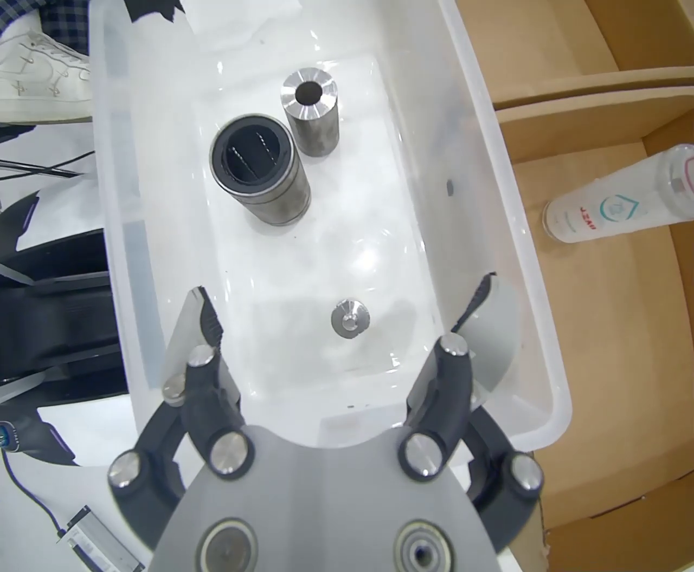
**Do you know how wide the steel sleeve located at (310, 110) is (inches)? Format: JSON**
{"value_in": 1.4}

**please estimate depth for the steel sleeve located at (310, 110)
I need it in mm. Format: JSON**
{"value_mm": 165}

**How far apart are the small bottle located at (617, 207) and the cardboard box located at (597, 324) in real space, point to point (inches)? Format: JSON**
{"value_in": 4.3}

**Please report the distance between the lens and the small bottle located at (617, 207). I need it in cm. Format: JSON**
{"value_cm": 14.1}

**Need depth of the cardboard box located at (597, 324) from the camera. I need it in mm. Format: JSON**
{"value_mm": 199}

